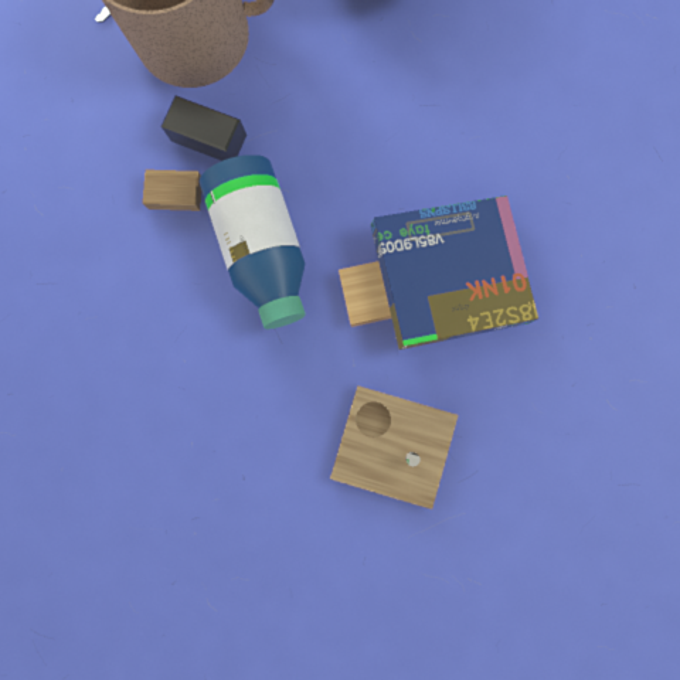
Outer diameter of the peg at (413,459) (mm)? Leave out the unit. 9
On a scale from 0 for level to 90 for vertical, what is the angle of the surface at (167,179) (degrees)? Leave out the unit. 0
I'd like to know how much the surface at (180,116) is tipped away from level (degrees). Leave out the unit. 0
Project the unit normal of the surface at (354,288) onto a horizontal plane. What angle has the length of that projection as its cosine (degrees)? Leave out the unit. 90
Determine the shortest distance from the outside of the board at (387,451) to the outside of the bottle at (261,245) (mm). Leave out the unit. 61
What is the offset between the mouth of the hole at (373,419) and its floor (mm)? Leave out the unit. 7
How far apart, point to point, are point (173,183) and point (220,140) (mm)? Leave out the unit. 47
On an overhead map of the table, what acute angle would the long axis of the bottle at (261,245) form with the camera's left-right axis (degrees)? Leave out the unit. 71
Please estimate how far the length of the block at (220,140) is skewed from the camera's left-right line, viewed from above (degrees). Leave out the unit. 22
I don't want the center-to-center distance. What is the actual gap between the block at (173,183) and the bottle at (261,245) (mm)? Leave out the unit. 8
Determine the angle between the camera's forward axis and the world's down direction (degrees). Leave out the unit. 8
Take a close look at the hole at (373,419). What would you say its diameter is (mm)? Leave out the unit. 25
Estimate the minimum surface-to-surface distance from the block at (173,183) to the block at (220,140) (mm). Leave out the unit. 17
